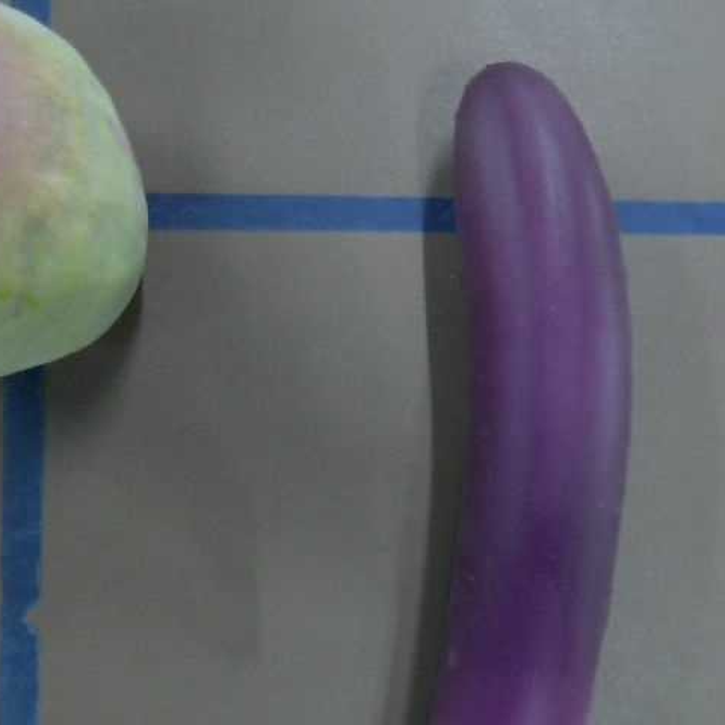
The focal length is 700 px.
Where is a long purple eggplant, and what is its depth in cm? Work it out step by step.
Location: (541, 505)
Edge pixels: (472, 394), (629, 400)
Span in pixels = √((629 - 472)² + (400 - 394)²) = 157 px
Physical span ≈ 3.8 cm
Depth = focal length × physical span / span in pixels = 700 × 3.8 / 157 = 16.9 cm
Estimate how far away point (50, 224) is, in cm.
12.8
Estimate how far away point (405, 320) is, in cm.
19.3
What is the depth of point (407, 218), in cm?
19.5
